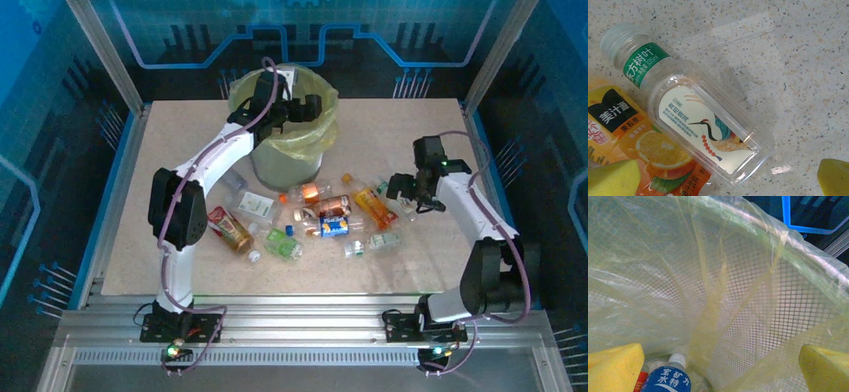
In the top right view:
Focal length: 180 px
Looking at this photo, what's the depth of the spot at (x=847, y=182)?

71 mm

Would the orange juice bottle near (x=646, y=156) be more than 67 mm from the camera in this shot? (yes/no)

yes

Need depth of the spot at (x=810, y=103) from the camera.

182 mm

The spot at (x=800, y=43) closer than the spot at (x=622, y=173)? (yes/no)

no

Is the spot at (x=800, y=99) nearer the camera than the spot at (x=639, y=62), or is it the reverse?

the spot at (x=639, y=62)

